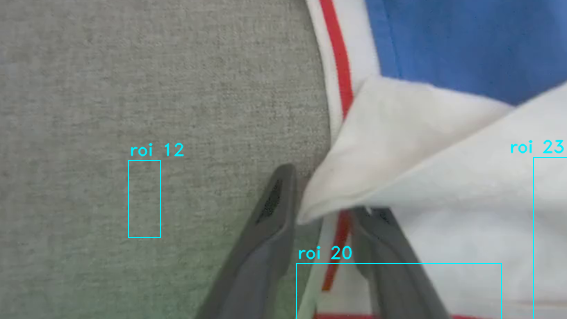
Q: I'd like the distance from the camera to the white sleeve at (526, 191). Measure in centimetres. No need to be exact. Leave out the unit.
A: 9
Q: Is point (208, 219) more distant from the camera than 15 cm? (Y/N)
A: N
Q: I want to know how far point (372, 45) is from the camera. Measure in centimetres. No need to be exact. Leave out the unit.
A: 11
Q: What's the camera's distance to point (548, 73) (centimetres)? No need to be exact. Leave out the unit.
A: 10
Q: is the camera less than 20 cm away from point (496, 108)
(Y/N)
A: Y
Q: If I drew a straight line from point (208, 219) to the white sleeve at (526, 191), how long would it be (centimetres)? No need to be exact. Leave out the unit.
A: 9
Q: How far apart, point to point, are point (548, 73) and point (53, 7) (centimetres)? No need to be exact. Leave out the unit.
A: 16
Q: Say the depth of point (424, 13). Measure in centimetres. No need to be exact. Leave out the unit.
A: 11
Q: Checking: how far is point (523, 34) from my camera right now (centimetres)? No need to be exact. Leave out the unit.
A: 10
